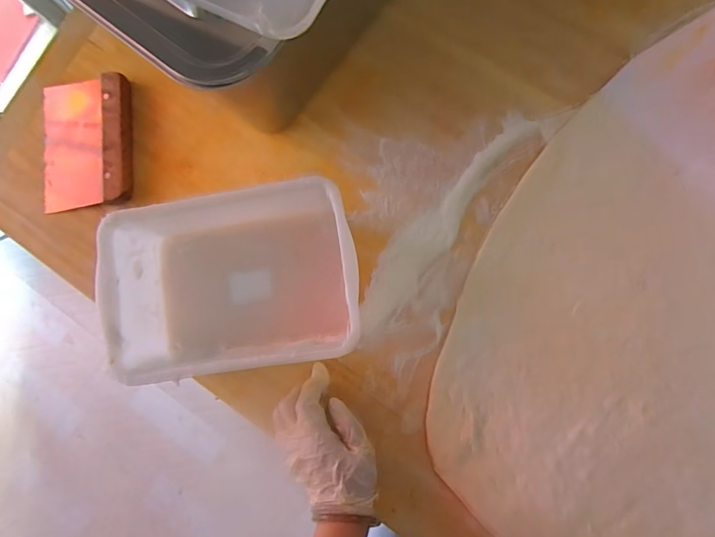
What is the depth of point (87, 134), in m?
0.489
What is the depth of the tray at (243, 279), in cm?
42.4
